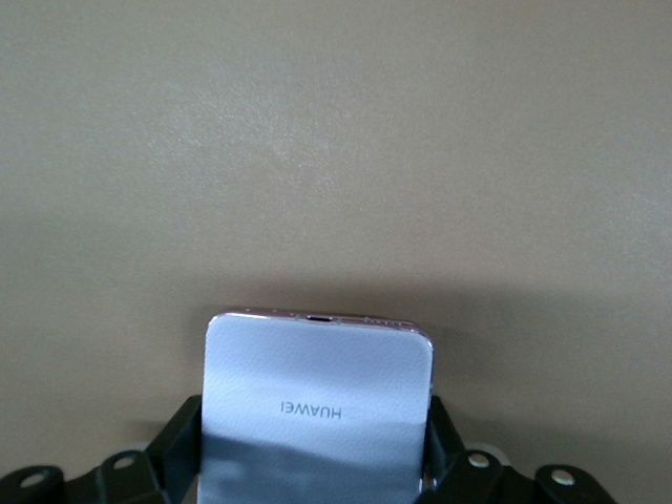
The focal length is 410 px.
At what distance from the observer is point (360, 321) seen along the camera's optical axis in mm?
129

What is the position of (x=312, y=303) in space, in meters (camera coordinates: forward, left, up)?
(0.145, 0.010, -0.017)

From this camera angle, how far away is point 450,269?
0.14 meters

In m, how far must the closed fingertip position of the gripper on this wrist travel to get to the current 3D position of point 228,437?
0.04

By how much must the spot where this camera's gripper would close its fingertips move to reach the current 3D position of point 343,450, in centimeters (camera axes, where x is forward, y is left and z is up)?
(-3.7, -1.2, 0.1)

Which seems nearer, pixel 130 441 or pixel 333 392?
pixel 333 392

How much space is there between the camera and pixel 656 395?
5.71 inches

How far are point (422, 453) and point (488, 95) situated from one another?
0.395 feet

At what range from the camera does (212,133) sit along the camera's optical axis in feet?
0.46

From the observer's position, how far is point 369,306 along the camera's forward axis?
0.474 ft

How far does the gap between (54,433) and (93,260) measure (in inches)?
2.61

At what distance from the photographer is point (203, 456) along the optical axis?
5.16 inches

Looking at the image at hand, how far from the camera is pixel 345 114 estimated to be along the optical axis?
0.14 meters

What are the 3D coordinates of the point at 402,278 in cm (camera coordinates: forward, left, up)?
(14.4, -2.2, -0.8)

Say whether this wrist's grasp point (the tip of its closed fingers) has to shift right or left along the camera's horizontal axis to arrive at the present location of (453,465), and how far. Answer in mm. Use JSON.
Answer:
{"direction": "right", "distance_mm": 40}

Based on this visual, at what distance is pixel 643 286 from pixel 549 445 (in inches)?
2.61

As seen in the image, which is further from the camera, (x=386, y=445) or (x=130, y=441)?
(x=130, y=441)

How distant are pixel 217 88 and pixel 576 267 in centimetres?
14.0

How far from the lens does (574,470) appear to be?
0.10 meters

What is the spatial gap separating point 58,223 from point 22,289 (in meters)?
0.03

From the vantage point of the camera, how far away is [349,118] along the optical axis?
0.14 meters

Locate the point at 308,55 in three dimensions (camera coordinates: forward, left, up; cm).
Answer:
(13.9, 1.1, 6.9)

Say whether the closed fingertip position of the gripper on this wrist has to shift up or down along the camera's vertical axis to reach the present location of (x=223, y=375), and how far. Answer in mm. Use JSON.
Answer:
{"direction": "up", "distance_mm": 24}

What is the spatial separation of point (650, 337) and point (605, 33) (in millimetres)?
107
